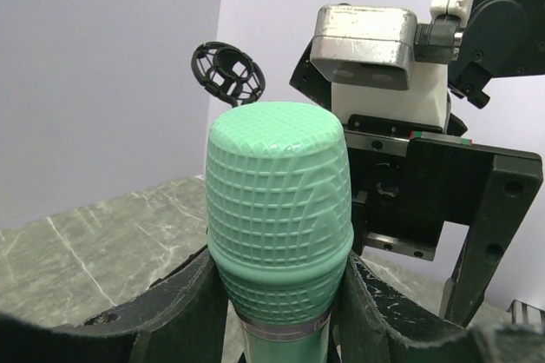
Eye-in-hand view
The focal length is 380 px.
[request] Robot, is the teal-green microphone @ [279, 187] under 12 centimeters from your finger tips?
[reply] yes
